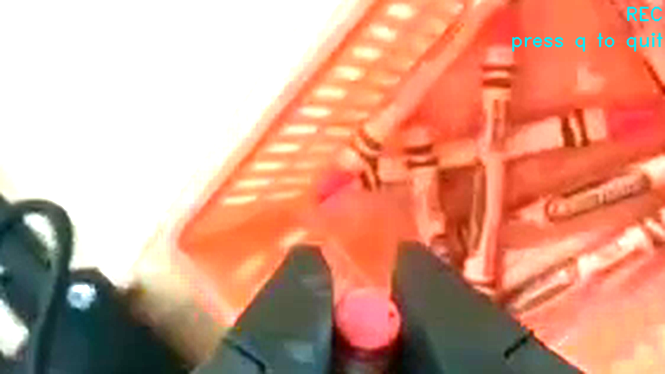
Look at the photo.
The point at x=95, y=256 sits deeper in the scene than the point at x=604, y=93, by 81 mm.
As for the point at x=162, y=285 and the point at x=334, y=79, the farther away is the point at x=162, y=285.
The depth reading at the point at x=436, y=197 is 235 mm.
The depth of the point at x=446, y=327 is 81 mm.
